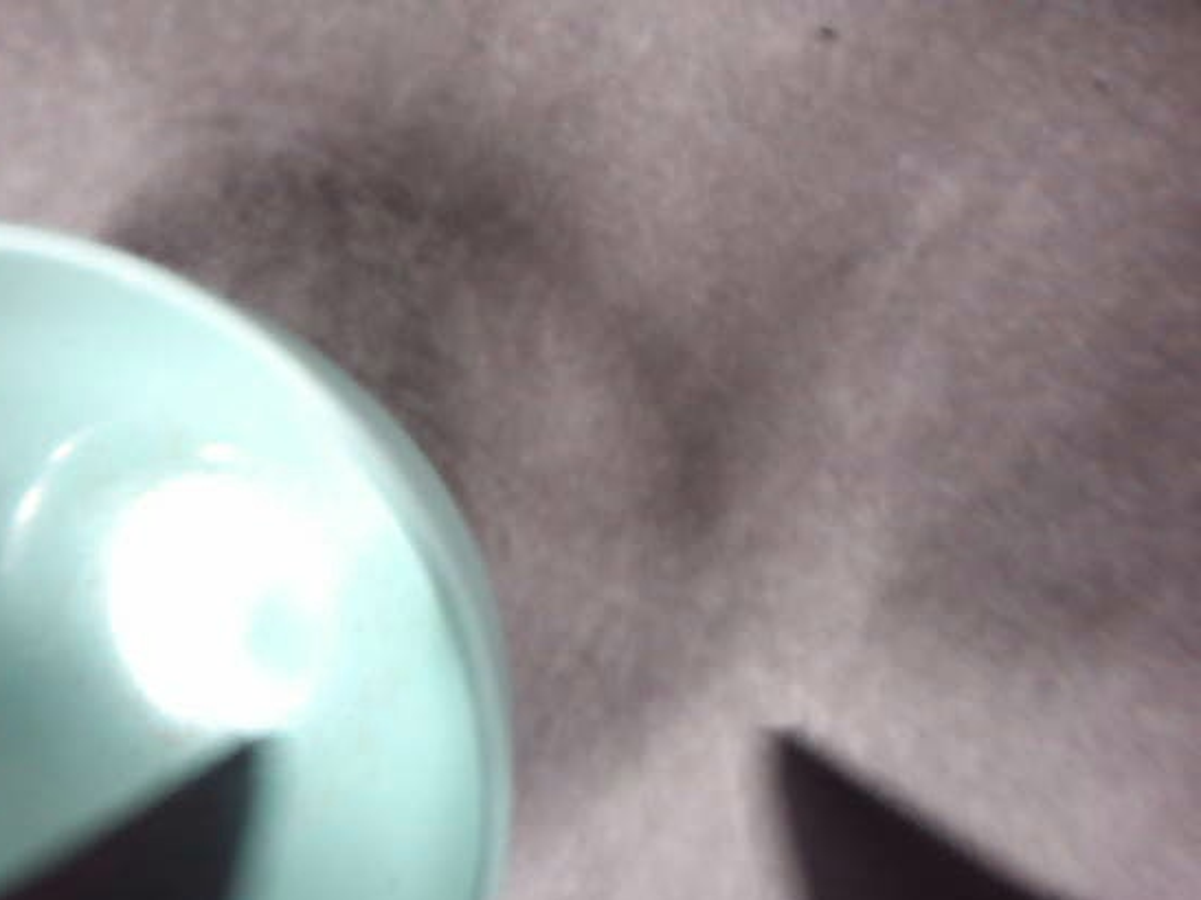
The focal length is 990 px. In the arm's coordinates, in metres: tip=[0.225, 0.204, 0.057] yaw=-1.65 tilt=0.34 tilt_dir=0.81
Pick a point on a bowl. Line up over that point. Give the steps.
Bowl: pixel (18, 552)
Spot straight below the gripper: (581, 675)
Gap right in the image ≈ -0.087 m
Gap up in the image ≈ 0.018 m
Image right, in the arm's axes = (cos(yaw), sin(yaw)) = (cos(-1.65), sin(-1.65)) = (-0.079, -0.997)
Image up, in the arm's axes = (-sin(yaw), cos(yaw)) = (0.997, -0.079)
Move = gap right × image right + gap up × image up = -0.087 × (-0.079, -0.997) + 0.018 × (0.997, -0.079) = (0.025, 0.085) m
New position = tip + move = (0.225, 0.204) + (0.025, 0.085) = (0.250, 0.289) m
Distance to move = √(0.025² + 0.085²) = 0.089 m
Already lined up (within 0.02 m)? 0.089 ≥ 0.02, so no
